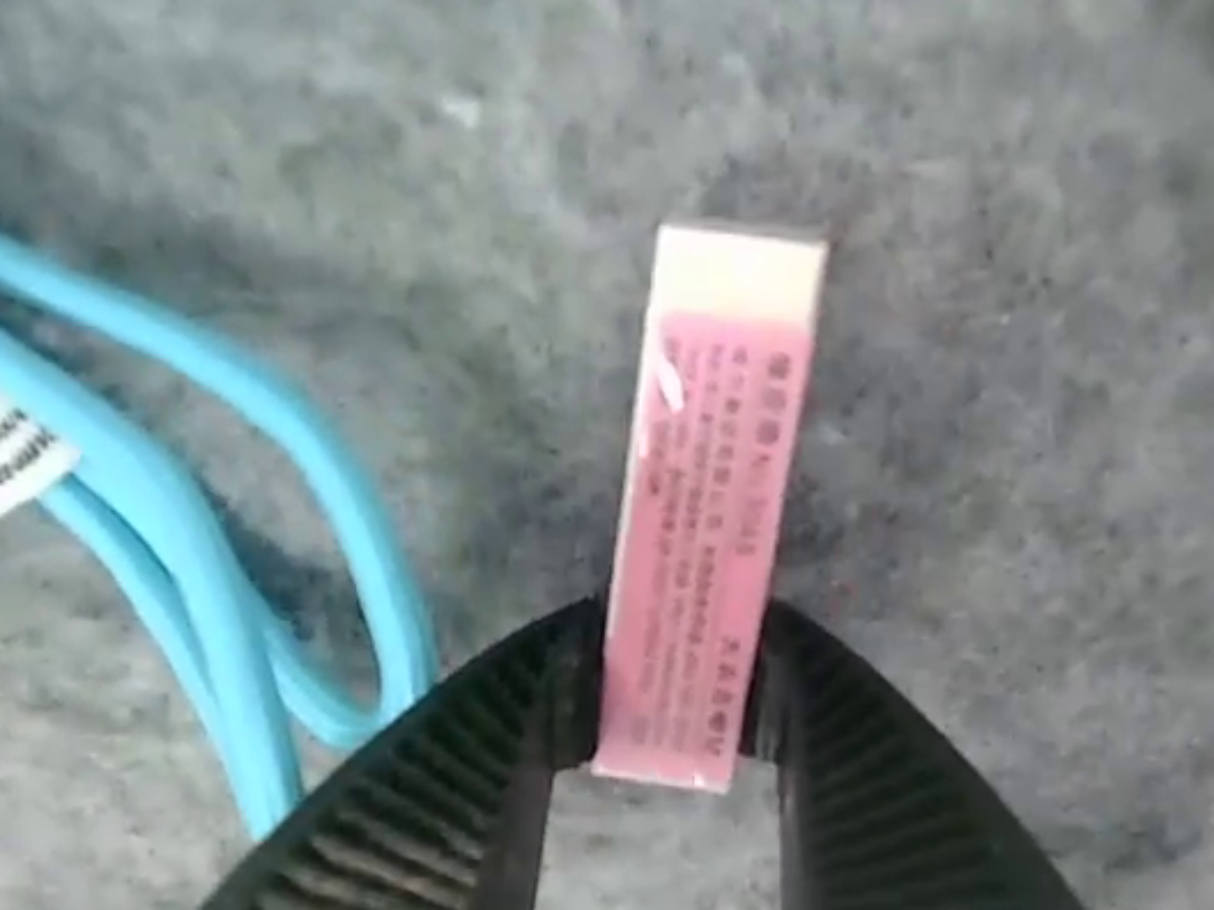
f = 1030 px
Determine the length of the pink eraser. No need to be exact. Use a full sentence.
Answer: Physically, the pink eraser is about 6 cm in length.
What's the depth to the pink eraser? No need to be exact. Use a full sentence.
Answer: Along the camera's viewing axis, the pink eraser is 11 cm out.
is the pink eraser thinner than 3.7 cm across
Answer: yes
